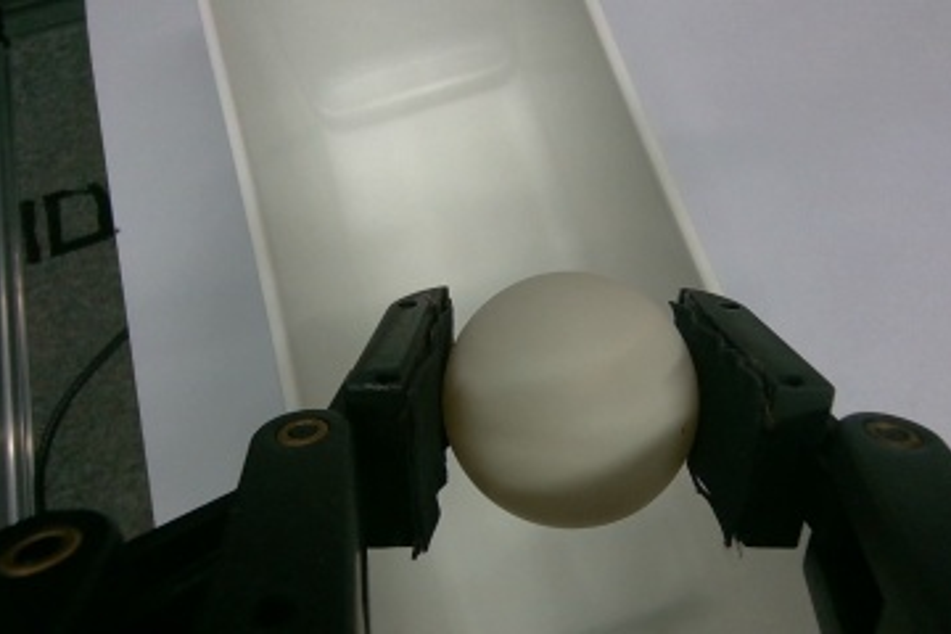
Operator: gripper aperture needed for the white ball?
[A] 7.1 inches
[B] 1.6 inches
[C] 3.4 inches
Robot: [B] 1.6 inches
Operator: How far away from the viewer does the long white tray sit?
[A] 1.8 inches
[B] 9.1 inches
[C] 3.0 inches
[D] 5.3 inches
Robot: [B] 9.1 inches
